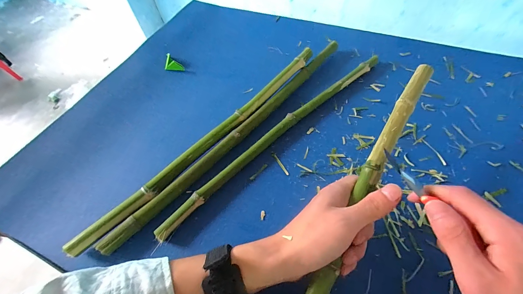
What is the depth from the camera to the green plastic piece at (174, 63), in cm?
47.9
